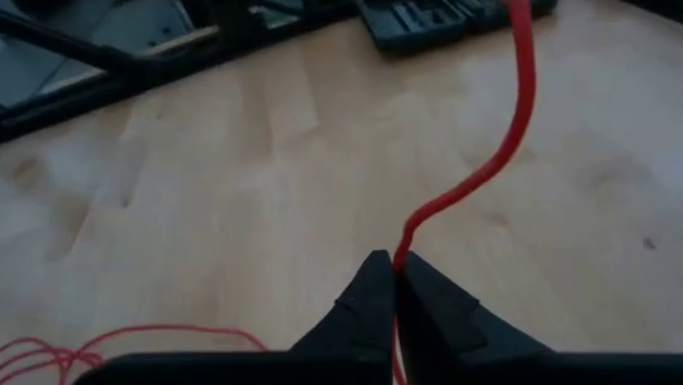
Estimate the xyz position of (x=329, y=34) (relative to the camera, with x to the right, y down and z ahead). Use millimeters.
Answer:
(-15, -193, 498)

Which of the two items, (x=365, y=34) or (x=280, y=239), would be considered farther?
(x=365, y=34)

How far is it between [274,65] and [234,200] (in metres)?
0.226

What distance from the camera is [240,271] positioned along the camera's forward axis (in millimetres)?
252

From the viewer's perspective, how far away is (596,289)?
18.1cm

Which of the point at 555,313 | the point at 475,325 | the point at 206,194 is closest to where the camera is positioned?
the point at 475,325

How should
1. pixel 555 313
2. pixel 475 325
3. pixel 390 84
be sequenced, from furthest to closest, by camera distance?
pixel 390 84, pixel 555 313, pixel 475 325

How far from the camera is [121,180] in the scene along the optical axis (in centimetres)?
37.7

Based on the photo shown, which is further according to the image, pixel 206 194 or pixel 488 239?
pixel 206 194

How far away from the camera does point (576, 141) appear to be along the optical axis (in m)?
0.252

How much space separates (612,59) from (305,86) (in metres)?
0.268

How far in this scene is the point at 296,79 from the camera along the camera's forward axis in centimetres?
43.0

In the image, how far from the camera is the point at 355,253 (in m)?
0.237

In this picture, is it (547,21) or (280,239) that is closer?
(280,239)

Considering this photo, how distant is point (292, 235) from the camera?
0.262 m

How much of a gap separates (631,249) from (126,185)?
380 mm

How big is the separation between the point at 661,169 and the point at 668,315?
0.094 meters

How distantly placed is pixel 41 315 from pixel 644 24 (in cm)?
50.8

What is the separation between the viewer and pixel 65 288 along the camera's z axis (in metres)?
0.288

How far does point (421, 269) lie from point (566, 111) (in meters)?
0.241

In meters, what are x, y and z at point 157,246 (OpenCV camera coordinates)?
(-0.131, 0.039, 0.293)

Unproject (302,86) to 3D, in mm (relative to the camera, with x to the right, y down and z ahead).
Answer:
(-39, -107, 413)

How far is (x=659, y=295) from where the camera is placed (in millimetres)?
171
